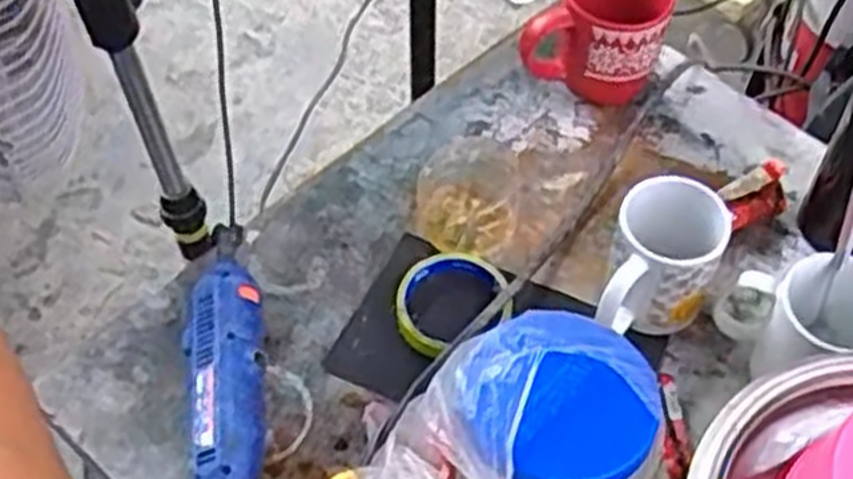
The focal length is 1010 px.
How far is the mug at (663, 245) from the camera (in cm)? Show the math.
Endpoints: (686, 176), (649, 335)
Real size ≈ 12.2 cm
Size in pixels = √((686 - 649)² + (335 - 176)²) = 163 px
Depth = focal length × real size / size in pixels = 1010 × 12.2 / 163 = 75.6 cm
